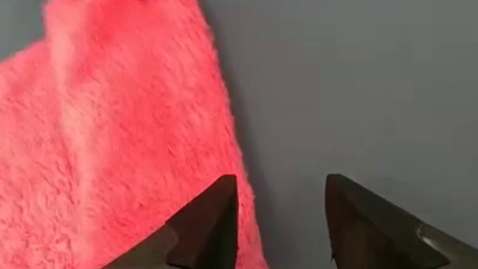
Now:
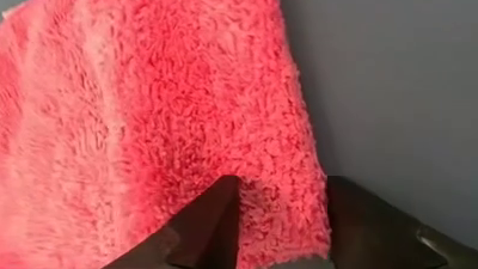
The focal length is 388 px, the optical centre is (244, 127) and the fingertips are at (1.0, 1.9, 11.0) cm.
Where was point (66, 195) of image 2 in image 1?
[7, 253]
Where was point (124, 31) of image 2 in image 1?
[103, 104]
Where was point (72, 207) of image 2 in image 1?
[12, 265]
